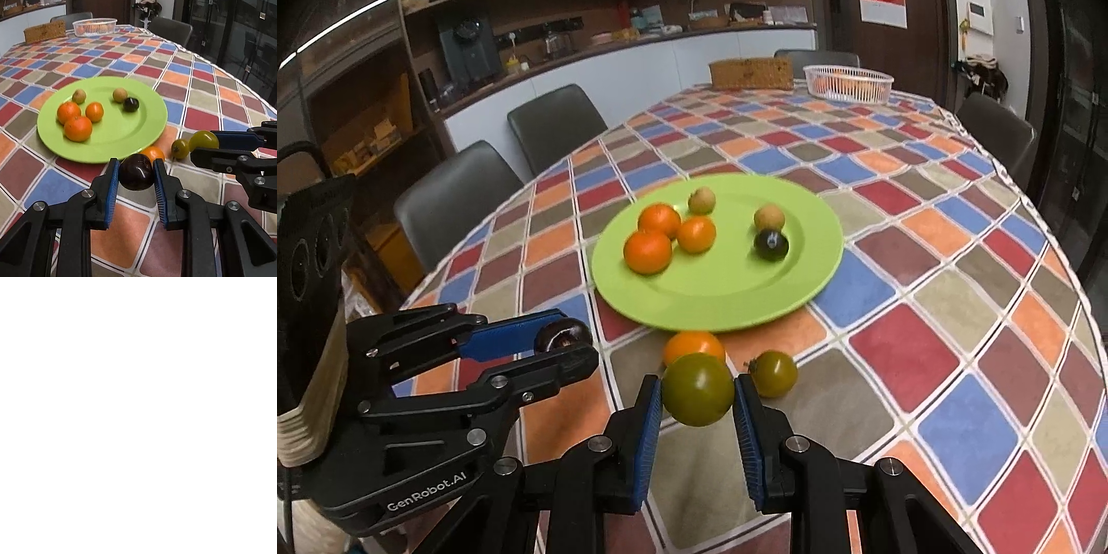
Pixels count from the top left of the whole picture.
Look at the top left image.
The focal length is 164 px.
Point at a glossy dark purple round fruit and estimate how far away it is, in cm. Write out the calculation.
Location: (136, 171)
Endpoints: (136, 153), (136, 191)
Apparent span = 191 - 153 = 38 px
Actual span ≈ 2.7 cm
Distance = focal length × actual span / apparent span = 164 × 2.7 / 38 = 11.7 cm
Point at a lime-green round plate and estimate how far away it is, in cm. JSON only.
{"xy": [137, 133], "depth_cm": 24.2}
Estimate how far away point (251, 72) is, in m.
1.107
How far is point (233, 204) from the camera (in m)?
0.065
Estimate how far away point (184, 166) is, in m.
0.213
